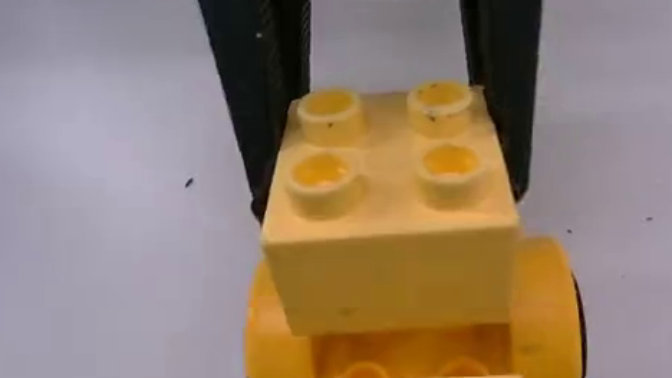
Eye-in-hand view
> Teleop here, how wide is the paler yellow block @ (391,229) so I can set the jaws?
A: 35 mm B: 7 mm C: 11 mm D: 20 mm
A: 35 mm
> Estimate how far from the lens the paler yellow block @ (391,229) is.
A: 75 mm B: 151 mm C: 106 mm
A: 75 mm
